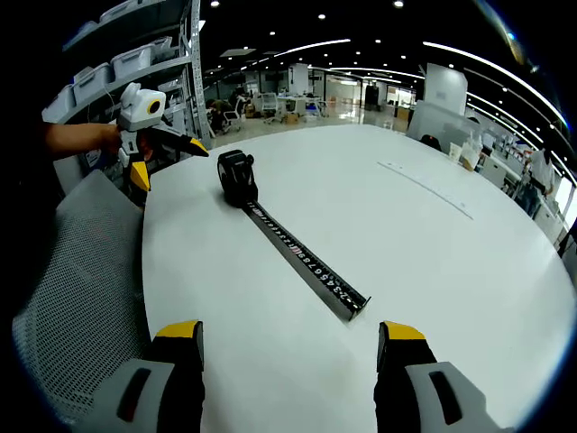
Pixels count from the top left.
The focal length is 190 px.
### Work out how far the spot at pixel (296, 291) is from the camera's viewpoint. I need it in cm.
roughly 19.6 centimeters

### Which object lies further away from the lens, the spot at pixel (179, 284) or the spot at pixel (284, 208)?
the spot at pixel (284, 208)

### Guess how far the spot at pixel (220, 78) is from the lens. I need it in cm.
roughly 401.3 centimeters

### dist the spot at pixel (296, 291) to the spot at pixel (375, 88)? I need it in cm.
roughly 645.3 centimeters

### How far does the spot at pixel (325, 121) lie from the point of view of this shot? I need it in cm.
roughly 389.9 centimeters

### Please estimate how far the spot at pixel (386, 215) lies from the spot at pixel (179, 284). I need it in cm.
roughly 32.3 centimeters

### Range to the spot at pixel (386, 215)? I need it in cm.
roughly 29.1 centimeters

